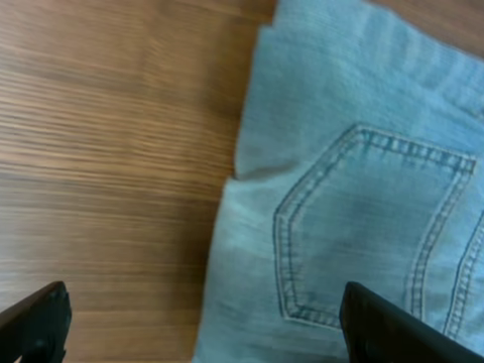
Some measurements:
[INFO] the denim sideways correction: 0.11m right
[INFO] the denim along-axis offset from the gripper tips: 0.12m
